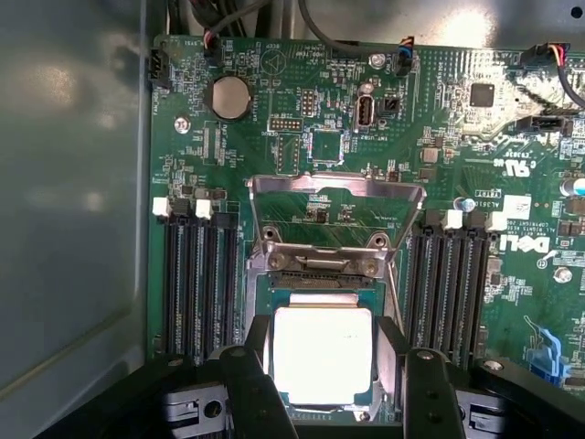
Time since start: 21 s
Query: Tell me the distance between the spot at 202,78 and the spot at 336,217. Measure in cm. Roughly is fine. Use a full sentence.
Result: The 3D distance between the spot at 202,78 and the spot at 336,217 comes to 10 cm.
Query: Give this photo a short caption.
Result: Gripper over an open processor socket
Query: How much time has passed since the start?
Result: 21 seconds
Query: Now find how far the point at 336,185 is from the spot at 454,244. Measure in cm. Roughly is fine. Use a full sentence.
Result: distance from the spot at 454,244 to the point at 336,185 is roughly 8 cm
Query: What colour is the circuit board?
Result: The circuit board is green.
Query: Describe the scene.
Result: A Dell circuit board is mounted inside a metal case, with a processor socket near the centre and banks of dark memory slots on either side. The socket's metal frame is raised, and black gripper parts reach in from the bottom of the view. A few cables run along the top edge.
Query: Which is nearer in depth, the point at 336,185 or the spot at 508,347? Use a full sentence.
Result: Comparing the point at 336,185 with the spot at 508,347, the nearer to the camera is the point at 336,185.
